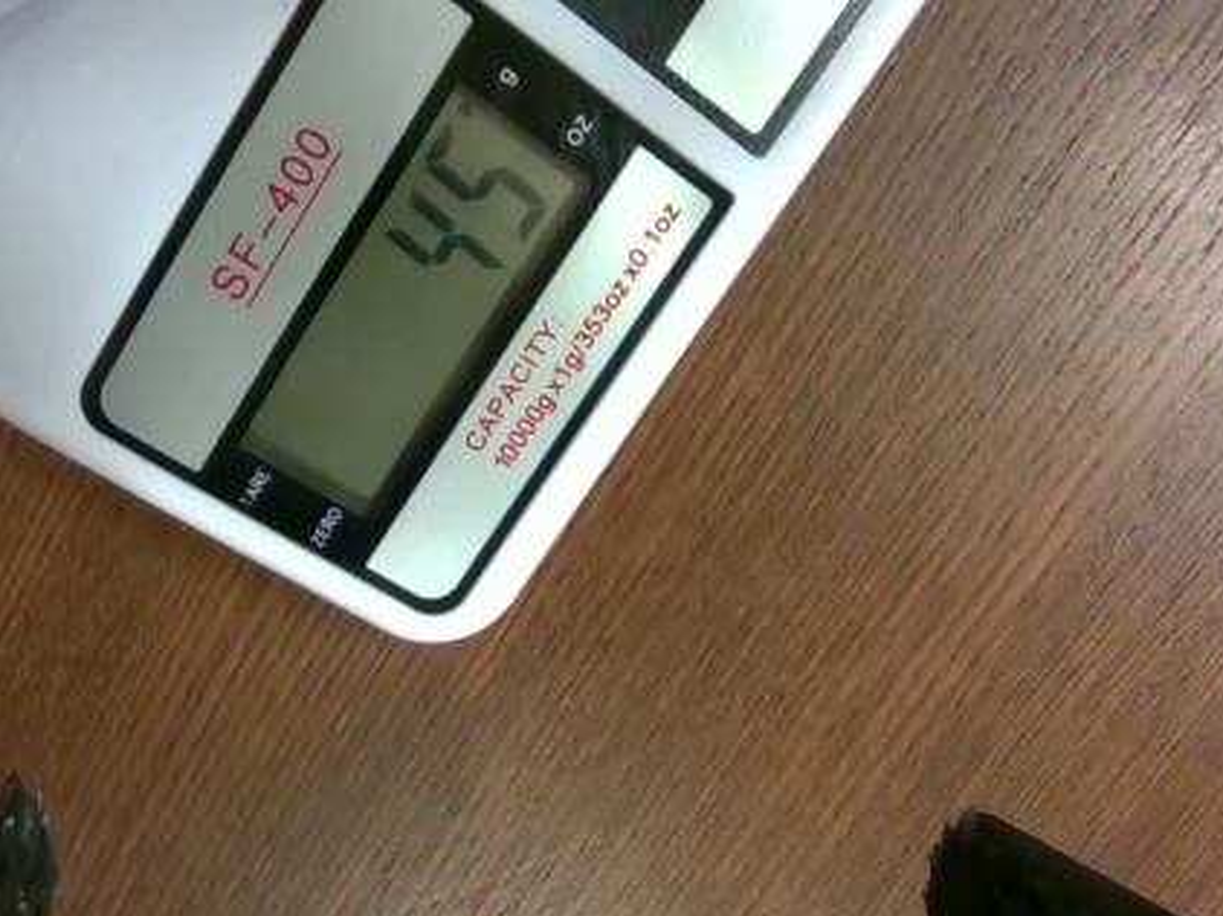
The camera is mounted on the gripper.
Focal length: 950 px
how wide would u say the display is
19 mm
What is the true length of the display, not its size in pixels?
52 mm
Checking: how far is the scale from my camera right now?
115 mm
